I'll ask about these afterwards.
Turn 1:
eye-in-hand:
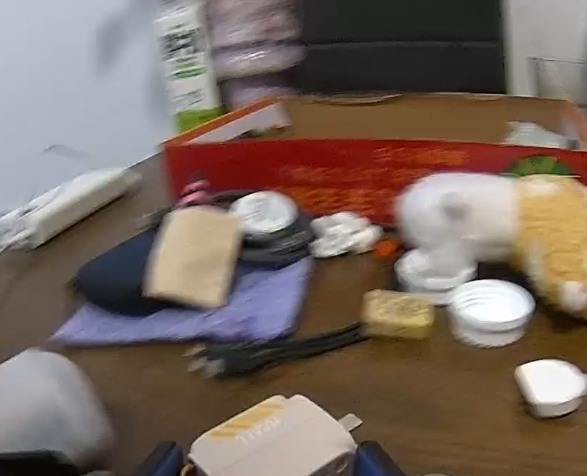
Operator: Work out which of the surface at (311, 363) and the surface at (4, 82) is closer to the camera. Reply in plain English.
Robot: The surface at (311, 363) is in front.
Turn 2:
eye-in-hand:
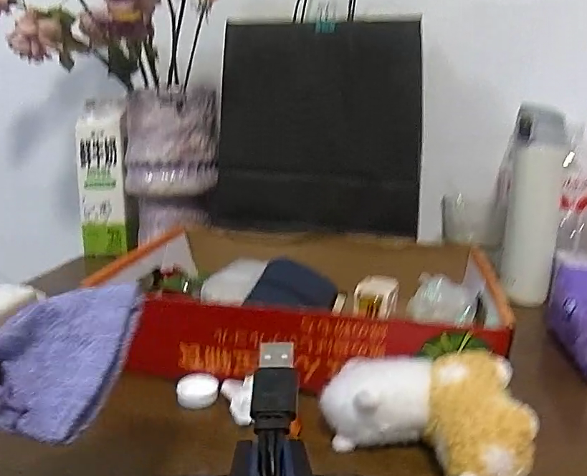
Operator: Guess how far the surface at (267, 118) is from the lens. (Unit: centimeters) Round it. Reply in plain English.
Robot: It's roughly 65 cm from the lens.
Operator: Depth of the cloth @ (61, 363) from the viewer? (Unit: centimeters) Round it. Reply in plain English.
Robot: Depth: 20 cm.
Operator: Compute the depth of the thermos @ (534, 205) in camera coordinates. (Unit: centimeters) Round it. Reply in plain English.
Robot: The thermos @ (534, 205) sits about 56 cm away.
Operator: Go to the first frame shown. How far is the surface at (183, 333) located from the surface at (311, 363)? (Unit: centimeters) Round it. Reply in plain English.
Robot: They're about 7 cm apart.
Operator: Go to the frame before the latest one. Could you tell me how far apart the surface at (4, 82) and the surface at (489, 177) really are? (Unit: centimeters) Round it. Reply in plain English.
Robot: Around 113 cm, point to point.
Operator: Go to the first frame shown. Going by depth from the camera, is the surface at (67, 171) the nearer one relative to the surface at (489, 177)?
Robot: no
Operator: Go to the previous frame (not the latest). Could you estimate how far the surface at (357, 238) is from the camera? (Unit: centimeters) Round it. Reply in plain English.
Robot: Approximately 35 cm.
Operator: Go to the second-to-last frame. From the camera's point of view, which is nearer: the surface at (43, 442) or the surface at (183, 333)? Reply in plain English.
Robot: The surface at (43, 442) is nearer the lens.
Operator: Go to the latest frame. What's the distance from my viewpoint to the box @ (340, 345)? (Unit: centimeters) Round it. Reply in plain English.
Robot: 35 cm or so.
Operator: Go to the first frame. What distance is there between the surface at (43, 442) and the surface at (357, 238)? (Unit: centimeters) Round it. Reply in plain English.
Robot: I get 23 cm.
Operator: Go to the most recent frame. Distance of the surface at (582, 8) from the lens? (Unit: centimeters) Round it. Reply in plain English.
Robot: Around 60 cm.
